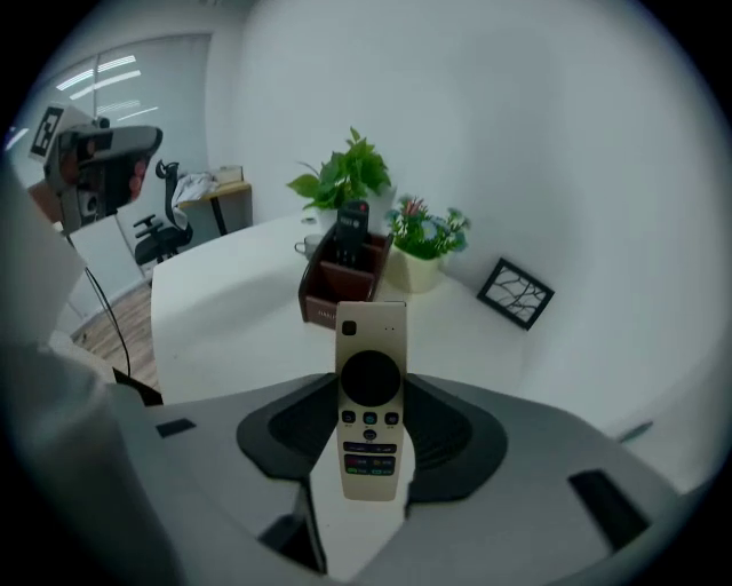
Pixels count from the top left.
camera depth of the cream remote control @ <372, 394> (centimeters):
9
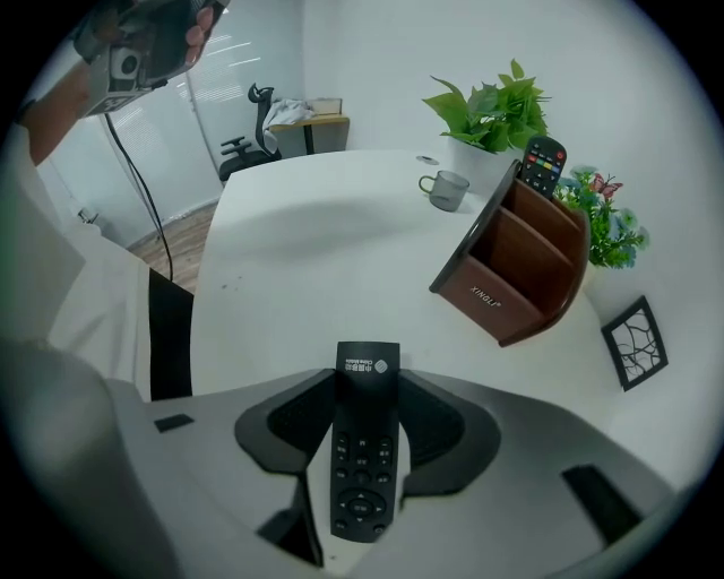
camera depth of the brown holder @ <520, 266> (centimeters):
13
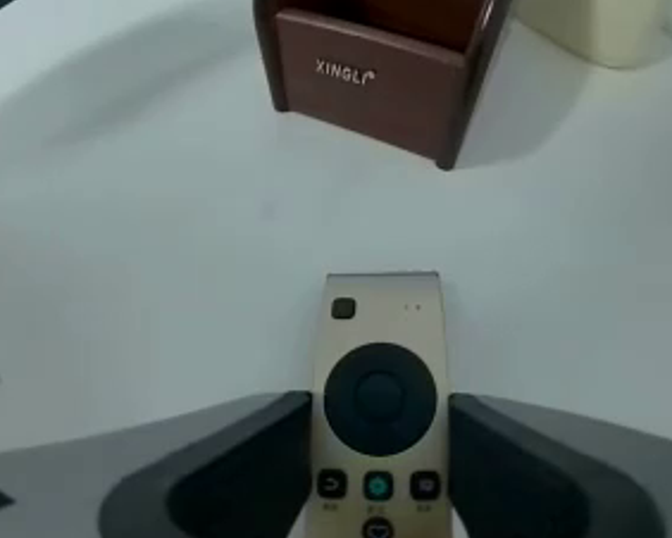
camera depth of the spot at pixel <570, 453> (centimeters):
6
